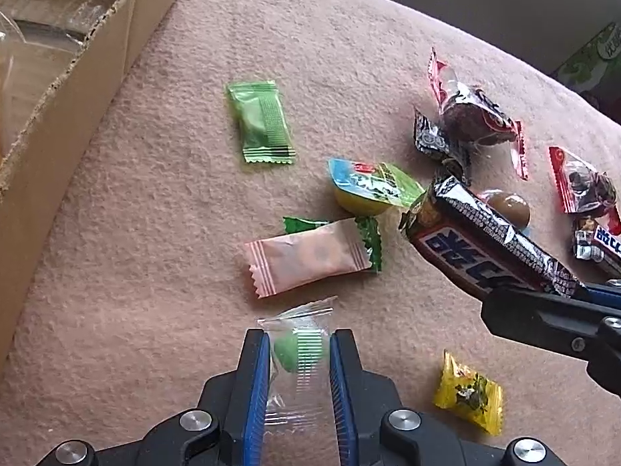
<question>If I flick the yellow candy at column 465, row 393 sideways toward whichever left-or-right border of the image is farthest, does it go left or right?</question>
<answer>left</answer>
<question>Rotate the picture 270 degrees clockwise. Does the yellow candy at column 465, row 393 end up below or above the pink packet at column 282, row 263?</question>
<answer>above</answer>
